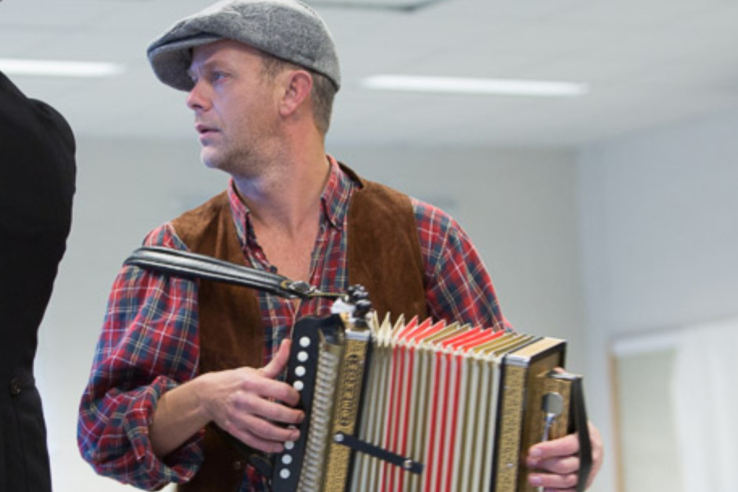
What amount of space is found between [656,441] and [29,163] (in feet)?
36.1

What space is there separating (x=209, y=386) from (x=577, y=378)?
0.46 metres

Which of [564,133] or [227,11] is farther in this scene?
[564,133]

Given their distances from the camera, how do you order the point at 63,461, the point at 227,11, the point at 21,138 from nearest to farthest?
the point at 21,138, the point at 227,11, the point at 63,461

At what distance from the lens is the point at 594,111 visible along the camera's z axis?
12.2 m

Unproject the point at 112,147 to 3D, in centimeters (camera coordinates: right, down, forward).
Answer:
(-163, -63, 1198)

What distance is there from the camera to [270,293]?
2.55 meters

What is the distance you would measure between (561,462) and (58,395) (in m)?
9.57

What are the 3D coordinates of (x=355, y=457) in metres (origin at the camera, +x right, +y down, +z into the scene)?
(-0.02, 0.27, 2.40)

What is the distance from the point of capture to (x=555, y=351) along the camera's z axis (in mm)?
2459

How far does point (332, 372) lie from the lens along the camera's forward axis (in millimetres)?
2377

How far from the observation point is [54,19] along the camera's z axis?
900 centimetres

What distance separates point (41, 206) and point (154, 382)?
1.37 ft

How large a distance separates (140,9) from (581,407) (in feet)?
22.4

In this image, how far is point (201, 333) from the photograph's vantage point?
8.49ft

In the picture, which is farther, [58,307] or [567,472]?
[58,307]

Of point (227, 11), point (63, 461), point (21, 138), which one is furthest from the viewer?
point (63, 461)

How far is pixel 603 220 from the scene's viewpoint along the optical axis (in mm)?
13430

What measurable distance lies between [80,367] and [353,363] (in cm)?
950

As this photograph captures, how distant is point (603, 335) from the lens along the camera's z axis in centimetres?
1338

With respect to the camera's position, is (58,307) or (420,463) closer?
(420,463)

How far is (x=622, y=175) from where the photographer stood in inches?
521

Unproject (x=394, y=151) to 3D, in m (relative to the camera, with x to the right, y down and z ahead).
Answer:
(0.17, -0.64, 12.91)
